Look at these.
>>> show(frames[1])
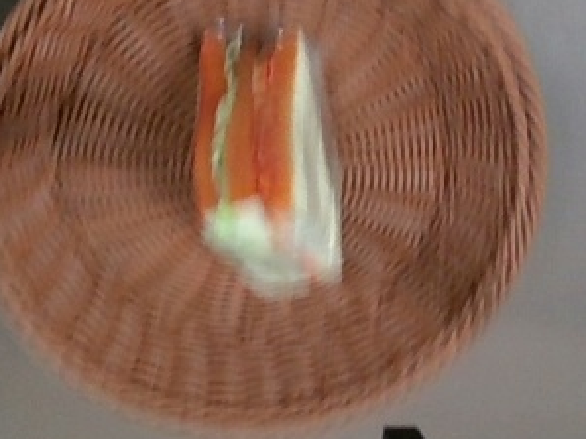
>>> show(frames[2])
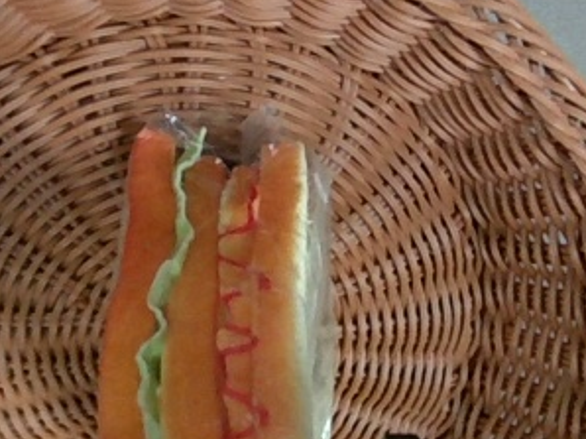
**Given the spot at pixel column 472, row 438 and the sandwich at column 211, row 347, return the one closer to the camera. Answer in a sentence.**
Comparing how far the spot at pixel column 472, row 438 and the sandwich at column 211, row 347 are from the camera, the nearer is the sandwich at column 211, row 347.

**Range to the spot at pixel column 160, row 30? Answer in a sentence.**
In this image, the depth of the spot at pixel column 160, row 30 is roughly 224 millimetres.

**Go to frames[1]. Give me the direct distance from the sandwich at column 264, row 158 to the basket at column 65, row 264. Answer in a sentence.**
The segment joining the sandwich at column 264, row 158 and the basket at column 65, row 264 has a length of 160 millimetres.

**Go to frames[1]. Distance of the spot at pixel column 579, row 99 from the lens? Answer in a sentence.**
The depth at the spot at pixel column 579, row 99 is 441 millimetres.

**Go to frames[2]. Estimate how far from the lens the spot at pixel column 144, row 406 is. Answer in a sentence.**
The camera is separated from the spot at pixel column 144, row 406 by 193 millimetres.

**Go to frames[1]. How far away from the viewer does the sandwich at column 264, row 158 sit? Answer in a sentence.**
Along the camera's viewing axis, the sandwich at column 264, row 158 is 312 millimetres out.

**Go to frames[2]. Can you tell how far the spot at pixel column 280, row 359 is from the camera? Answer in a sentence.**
As far as I can tell, the spot at pixel column 280, row 359 is 185 millimetres from the camera.

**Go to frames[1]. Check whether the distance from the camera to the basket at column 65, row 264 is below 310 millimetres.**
No

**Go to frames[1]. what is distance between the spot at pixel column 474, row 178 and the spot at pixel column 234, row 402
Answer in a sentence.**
The straight-line distance between the spot at pixel column 474, row 178 and the spot at pixel column 234, row 402 is 184 millimetres.

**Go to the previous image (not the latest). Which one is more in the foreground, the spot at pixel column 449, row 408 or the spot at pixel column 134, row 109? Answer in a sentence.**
Of the spot at pixel column 134, row 109 and the spot at pixel column 449, row 408, the one nearer the lens is the spot at pixel column 134, row 109.

